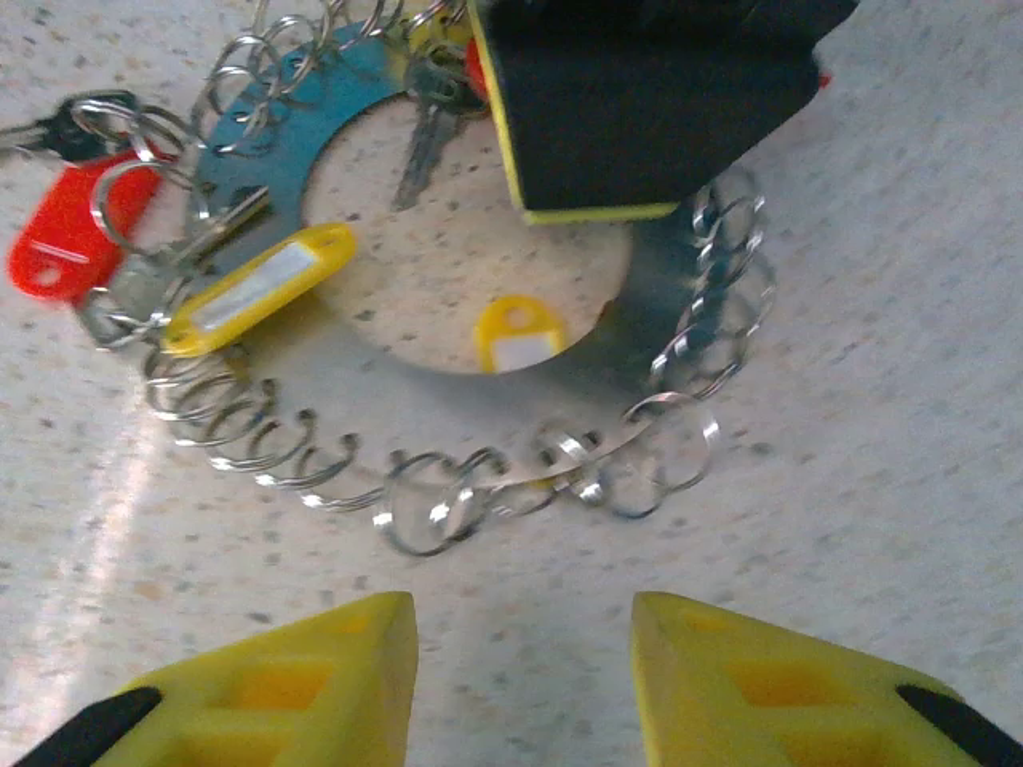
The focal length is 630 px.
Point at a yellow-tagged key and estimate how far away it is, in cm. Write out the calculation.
Pixel: (262, 288)
Endpoints: (164, 351), (351, 232)
Size in pixels = √((351 - 164)² + (351 - 232)²) = 222 px
True size ≈ 5.0 cm
Depth = focal length · true size / size in pixels = 630 · 5.0 / 222 = 14.2 cm
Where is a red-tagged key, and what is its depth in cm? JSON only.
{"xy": [74, 232], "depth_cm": 14.8}
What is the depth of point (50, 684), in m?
0.125
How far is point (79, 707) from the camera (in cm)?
12.5
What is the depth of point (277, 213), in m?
0.159
